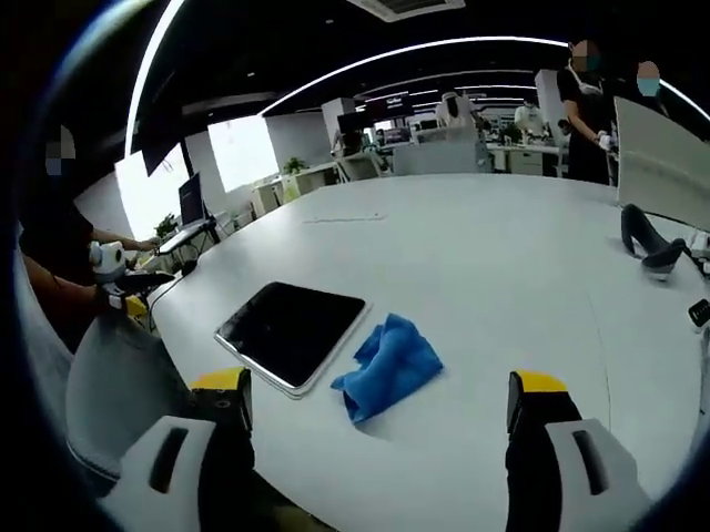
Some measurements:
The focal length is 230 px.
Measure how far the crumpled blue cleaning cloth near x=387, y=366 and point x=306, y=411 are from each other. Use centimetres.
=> It's about 9.6 centimetres.
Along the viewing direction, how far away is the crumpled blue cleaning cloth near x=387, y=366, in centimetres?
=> Estimated at 19.5 centimetres.
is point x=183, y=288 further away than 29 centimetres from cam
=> Yes.
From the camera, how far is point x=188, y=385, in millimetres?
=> About 235 millimetres from the camera.
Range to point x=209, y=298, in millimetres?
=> The depth is 456 millimetres.
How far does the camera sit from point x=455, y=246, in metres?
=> About 0.409 metres from the camera.
